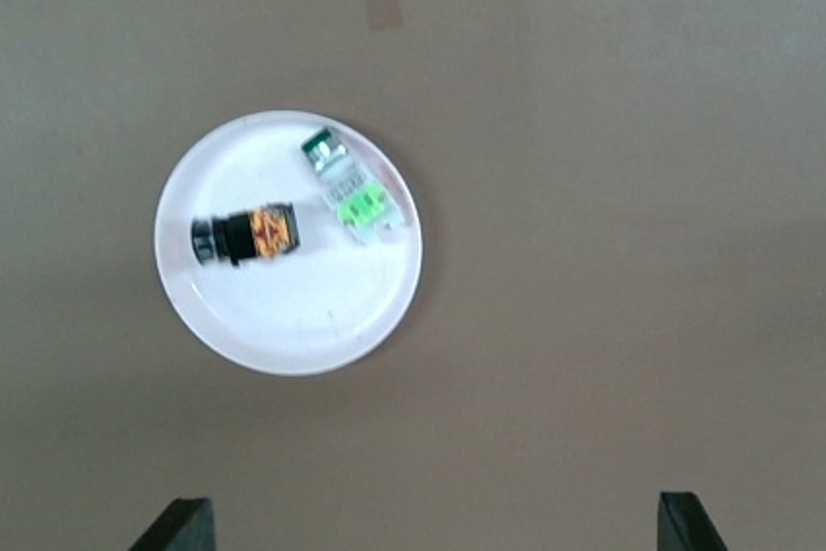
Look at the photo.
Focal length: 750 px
In the wrist camera view, aligning the jaws with the switch takes a move of 16cm to the left and 2cm up.
For the fingertips to be even with the switch, the arm must advance 35cm.
Relative to the end effector, the plate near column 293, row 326 falls on the left.
Measured along the approach axis, the fingertips are short of the plate by 38cm.
